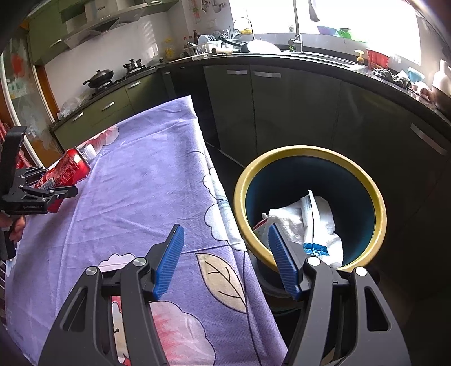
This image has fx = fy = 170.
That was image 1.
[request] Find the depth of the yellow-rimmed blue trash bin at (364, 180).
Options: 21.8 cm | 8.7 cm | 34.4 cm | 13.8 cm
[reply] 21.8 cm
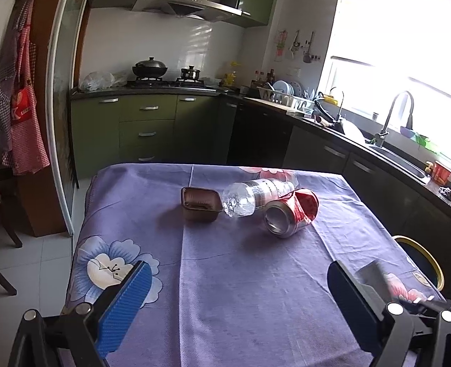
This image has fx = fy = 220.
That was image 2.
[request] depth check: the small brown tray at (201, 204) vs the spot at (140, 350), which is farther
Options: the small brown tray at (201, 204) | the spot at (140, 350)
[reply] the small brown tray at (201, 204)
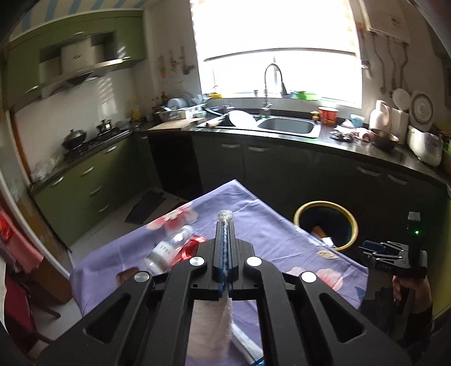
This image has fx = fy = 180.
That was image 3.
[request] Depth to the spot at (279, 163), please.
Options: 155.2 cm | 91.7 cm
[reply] 91.7 cm
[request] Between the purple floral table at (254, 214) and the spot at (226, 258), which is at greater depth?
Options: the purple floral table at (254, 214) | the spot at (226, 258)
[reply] the purple floral table at (254, 214)
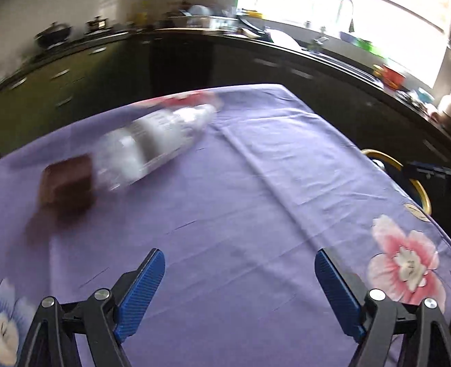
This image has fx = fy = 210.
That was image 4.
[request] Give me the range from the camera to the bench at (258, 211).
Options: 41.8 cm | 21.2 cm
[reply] 21.2 cm
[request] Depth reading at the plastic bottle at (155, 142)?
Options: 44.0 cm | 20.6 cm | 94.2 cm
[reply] 20.6 cm
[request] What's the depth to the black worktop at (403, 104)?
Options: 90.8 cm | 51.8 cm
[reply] 51.8 cm
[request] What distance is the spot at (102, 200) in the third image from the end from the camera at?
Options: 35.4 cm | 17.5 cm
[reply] 35.4 cm
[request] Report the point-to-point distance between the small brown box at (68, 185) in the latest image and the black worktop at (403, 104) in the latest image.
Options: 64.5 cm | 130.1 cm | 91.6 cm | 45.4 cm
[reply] 91.6 cm
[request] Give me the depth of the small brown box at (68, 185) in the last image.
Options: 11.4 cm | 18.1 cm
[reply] 18.1 cm
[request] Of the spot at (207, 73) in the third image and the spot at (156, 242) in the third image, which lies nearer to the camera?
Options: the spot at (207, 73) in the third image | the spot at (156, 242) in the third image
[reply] the spot at (156, 242) in the third image
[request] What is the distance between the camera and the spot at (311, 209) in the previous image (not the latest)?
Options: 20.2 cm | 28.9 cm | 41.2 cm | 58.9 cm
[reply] 58.9 cm
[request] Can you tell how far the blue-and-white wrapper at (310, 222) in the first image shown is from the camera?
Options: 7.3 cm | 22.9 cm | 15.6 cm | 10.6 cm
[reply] 22.9 cm
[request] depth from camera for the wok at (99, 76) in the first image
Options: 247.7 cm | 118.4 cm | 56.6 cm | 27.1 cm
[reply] 118.4 cm
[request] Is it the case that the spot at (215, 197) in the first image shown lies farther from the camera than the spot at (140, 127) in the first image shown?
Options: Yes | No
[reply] No
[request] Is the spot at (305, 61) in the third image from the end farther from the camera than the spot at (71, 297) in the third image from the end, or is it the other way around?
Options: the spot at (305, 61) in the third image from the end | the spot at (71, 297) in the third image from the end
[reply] the spot at (305, 61) in the third image from the end
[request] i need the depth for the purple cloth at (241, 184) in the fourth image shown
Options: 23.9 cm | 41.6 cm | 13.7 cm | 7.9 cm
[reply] 23.9 cm
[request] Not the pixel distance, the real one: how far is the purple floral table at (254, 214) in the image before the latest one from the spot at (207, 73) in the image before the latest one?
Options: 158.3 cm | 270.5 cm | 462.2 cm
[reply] 158.3 cm
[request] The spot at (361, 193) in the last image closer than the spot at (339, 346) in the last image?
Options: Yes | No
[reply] No
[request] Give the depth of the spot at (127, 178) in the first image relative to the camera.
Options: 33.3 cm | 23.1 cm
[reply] 23.1 cm
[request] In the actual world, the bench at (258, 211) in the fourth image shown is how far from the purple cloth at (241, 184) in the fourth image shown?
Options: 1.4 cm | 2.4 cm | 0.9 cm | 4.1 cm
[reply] 4.1 cm
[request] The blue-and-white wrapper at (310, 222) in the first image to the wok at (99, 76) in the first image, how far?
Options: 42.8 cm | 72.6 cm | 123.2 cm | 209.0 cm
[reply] 209.0 cm
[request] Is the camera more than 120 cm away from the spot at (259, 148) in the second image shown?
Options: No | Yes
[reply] Yes
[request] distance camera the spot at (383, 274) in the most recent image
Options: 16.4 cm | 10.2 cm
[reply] 16.4 cm
